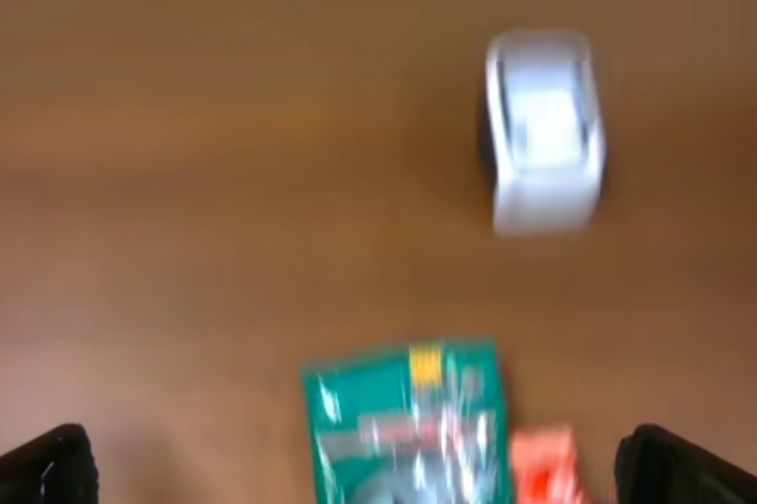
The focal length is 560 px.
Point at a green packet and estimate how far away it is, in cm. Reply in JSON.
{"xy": [404, 446], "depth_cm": 37.7}
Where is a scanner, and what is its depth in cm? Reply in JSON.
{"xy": [543, 131], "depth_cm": 45.8}
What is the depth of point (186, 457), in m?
0.391
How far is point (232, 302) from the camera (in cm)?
45.5
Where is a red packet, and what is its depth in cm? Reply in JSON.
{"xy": [551, 498], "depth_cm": 35.7}
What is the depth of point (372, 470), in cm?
36.9
